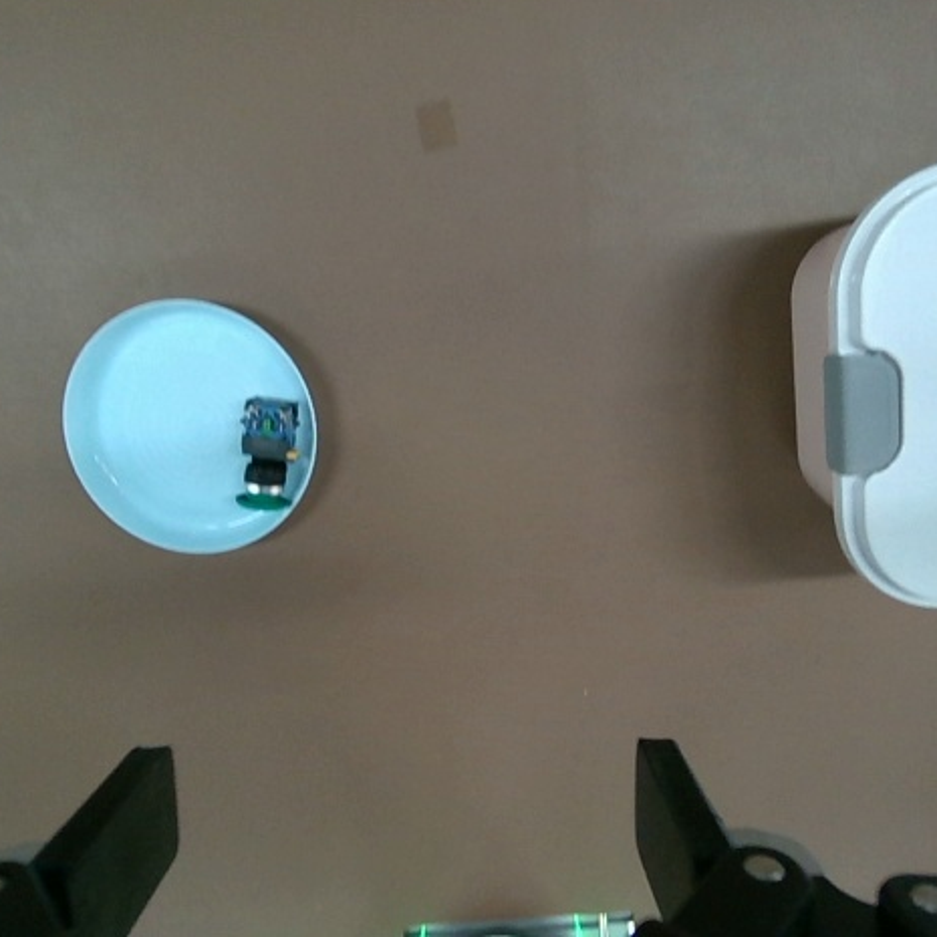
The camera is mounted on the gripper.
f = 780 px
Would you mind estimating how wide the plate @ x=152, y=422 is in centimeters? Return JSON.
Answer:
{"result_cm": 18.7}
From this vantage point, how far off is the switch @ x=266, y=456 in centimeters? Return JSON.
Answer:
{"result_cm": 54.6}
